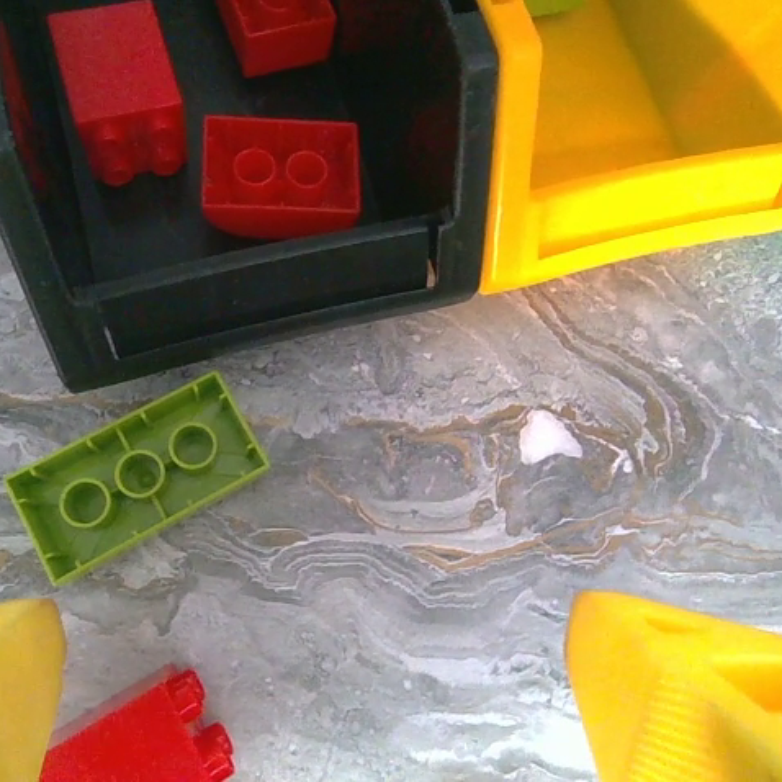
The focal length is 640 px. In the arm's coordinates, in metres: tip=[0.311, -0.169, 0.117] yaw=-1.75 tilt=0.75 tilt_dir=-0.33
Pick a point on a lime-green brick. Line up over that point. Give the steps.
Lime-green brick: pixel (128, 480)
Spot straight below the gripper: (264, 606)
Offset right in the image: about -0.040 m
Offset up in the image: about 0.033 m
Image right, in the arm's axes = (cos(yaw), sin(yaw)) = (cos(-1.75), sin(-1.75)) = (-0.178, -0.984)
Image up, in the arm's axes = (-sin(yaw), cos(yaw)) = (0.984, -0.178)
Move = offset right * image right + offset up * image up = -0.040 * (-0.178, -0.984) + 0.033 * (0.984, -0.178) = (0.040, 0.033) m
New position = tip + move = (0.311, -0.169) + (0.040, 0.033) = (0.351, -0.136) m
Distance to move = sqrt(0.040^2 + 0.033^2) = 0.052 m
Lined up before moving (within 0.02 m)? 0.052 >= 0.02, so no
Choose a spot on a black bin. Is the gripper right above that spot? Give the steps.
Black bin: pixel (139, 290)
Spot straight below the gripper: (264, 606)
Offset right in the image: about -0.036 m
Offset up in the image: about 0.077 m
Image right, in the arm's axes = (cos(yaw), sin(yaw)) = (cos(-1.75), sin(-1.75)) = (-0.178, -0.984)
Image up, in the arm's axes = (-sin(yaw), cos(yaw)) = (0.984, -0.178)
Move = offset right * image right + offset up * image up = -0.036 * (-0.178, -0.984) + 0.077 * (0.984, -0.178) = (0.082, 0.022) m
New position = tip + move = (0.311, -0.169) + (0.082, 0.022) = (0.393, -0.147) m
Distance to move = sqrt(0.082^2 + 0.022^2) = 0.085 m
Lined up (within 0.02 m)? 0.085 >= 0.02, so no
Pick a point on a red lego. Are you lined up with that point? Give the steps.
Red lego: pixel (118, 74)
Spot straight below the gripper: (264, 606)
Offset right in the image: about -0.048 m
Offset up in the image: about 0.149 m
Image right, in the arm's axes = (cos(yaw), sin(yaw)) = (cos(-1.75), sin(-1.75)) = (-0.178, -0.984)
Image up, in the arm's axes = (-sin(yaw), cos(yaw)) = (0.984, -0.178)
Move = offset right * image right + offset up * image up = -0.048 * (-0.178, -0.984) + 0.149 * (0.984, -0.178) = (0.155, 0.021) m
New position = tip + move = (0.311, -0.169) + (0.155, 0.021) = (0.466, -0.148) m
Distance to move = sqrt(0.155^2 + 0.021^2) = 0.156 m
Lined up (within 0.02 m)? 0.156 >= 0.02, so no
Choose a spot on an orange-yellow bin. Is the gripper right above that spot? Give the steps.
Orange-yellow bin: pixel (656, 128)
Spot straight below the gripper: (264, 606)
Offset right in the image: about 0.146 m
Offset up in the image: about 0.173 m
Image right, in the arm's axes = (cos(yaw), sin(yaw)) = (cos(-1.75), sin(-1.75)) = (-0.178, -0.984)
Image up, in the arm's axes = (-sin(yaw), cos(yaw)) = (0.984, -0.178)
Move = offset right * image right + offset up * image up = 0.146 * (-0.178, -0.984) + 0.173 * (0.984, -0.178) = (0.144, -0.174) m
New position = tip + move = (0.311, -0.169) + (0.144, -0.174) = (0.455, -0.343) m
Distance to move = sqrt(0.144^2 + (-0.174)^2) = 0.226 m
Lined up (within 0.02 m)? 0.226 >= 0.02, so no
